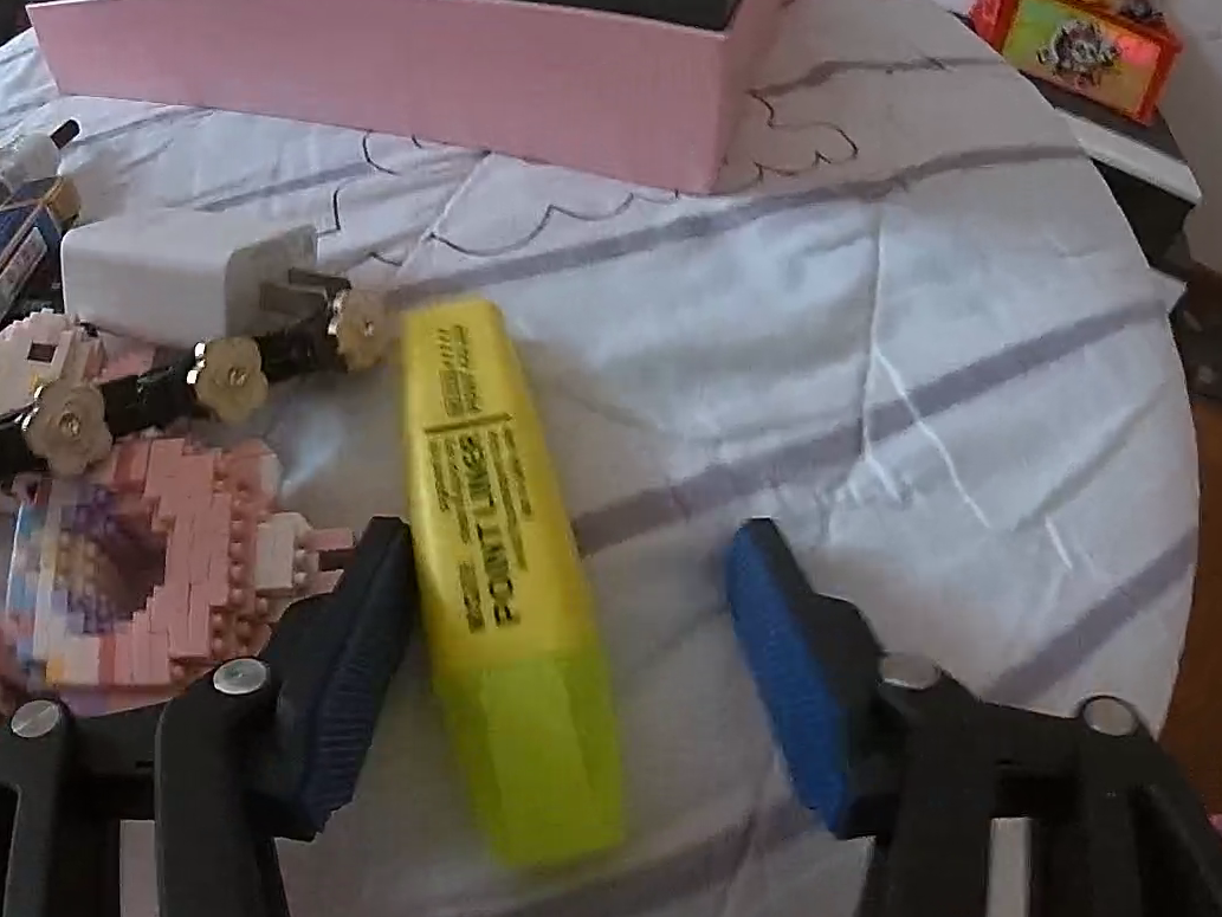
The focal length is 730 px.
The real width of the yellow highlighter is roughly 2.4 cm.
The distance between the lens and the yellow highlighter is 10.3 cm.
